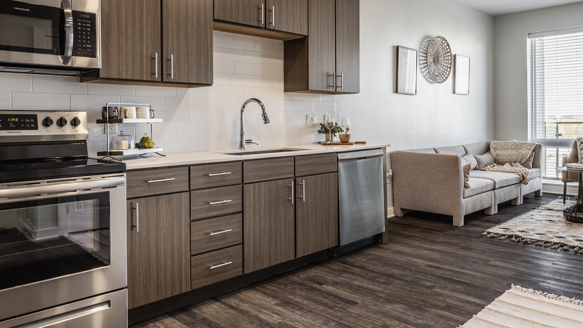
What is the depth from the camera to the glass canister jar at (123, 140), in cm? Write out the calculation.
Edges: (109, 144), (135, 144)
True size parallel to the image plane ≈ 14.8 cm
Size in the image = 135 − 109 = 26 px
Focal length ≈ 500 px
Distance from the camera = focal length × true size / size in the image = 500 × 14.8 / 26 = 284.6 cm
